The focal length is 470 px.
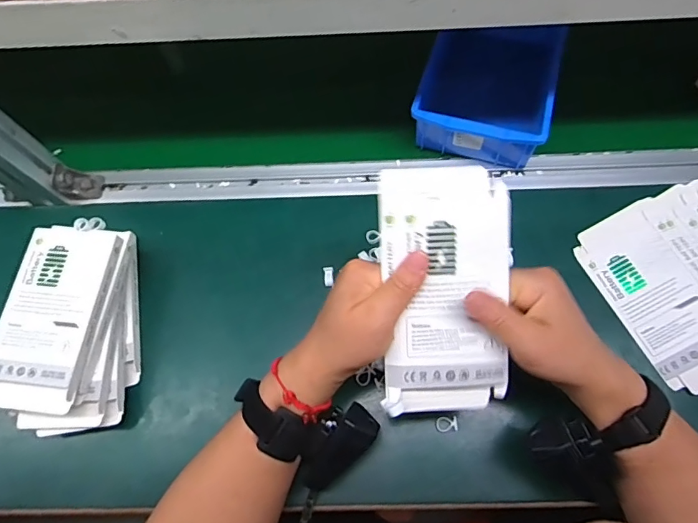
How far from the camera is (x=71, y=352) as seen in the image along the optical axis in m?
0.391

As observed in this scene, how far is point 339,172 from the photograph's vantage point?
0.521m

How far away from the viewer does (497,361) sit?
1.075 feet

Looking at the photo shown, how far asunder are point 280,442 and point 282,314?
145 mm

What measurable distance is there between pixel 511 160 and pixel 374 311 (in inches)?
10.77

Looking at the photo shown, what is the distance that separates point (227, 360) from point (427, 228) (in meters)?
0.244

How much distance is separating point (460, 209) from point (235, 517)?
0.266 meters

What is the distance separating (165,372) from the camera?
452 millimetres

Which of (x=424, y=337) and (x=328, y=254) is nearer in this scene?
(x=424, y=337)

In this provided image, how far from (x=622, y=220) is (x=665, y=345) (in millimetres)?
123

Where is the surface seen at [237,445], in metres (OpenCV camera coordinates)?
(-0.080, 0.134, 0.347)

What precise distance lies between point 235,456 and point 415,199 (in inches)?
8.83

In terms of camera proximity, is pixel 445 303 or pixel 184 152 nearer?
pixel 445 303

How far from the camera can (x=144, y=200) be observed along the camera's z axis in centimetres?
51.5

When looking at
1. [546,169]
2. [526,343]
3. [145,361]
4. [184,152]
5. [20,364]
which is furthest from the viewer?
[184,152]

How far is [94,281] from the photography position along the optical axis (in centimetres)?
41.2

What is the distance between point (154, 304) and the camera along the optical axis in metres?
0.477

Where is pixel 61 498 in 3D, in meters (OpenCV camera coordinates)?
(-0.250, 0.206, 0.422)

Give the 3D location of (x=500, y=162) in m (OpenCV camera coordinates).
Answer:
(0.162, -0.105, 0.496)

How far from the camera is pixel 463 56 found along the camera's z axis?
531 mm

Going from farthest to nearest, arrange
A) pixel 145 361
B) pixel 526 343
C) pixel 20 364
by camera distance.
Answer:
1. pixel 145 361
2. pixel 20 364
3. pixel 526 343

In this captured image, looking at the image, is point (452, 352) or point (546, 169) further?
point (546, 169)

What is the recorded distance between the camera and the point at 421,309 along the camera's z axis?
12.89 inches
